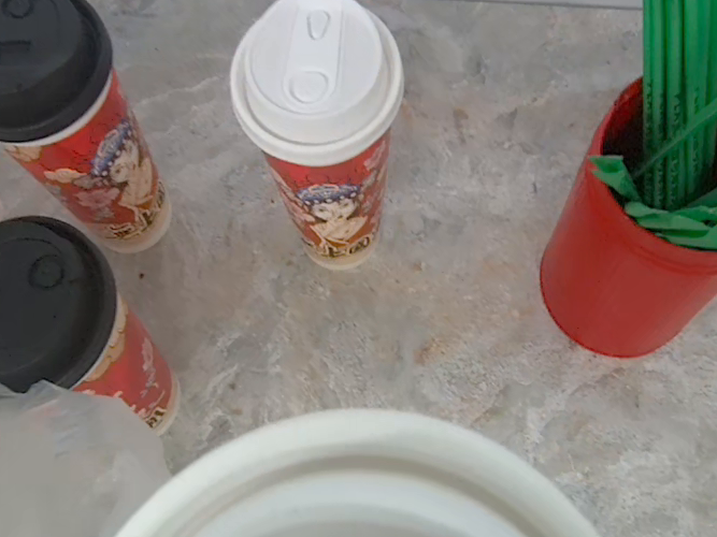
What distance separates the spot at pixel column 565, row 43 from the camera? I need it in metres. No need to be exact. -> Approximately 0.59m.
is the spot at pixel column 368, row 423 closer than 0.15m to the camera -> Yes.
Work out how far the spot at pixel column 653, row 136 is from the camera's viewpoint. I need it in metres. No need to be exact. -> Close to 0.40m.
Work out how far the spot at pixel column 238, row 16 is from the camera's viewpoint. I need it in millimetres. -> Estimated at 627mm.
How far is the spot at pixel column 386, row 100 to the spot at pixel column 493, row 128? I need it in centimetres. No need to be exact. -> That's roughly 21cm.
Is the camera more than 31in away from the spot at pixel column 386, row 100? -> No.
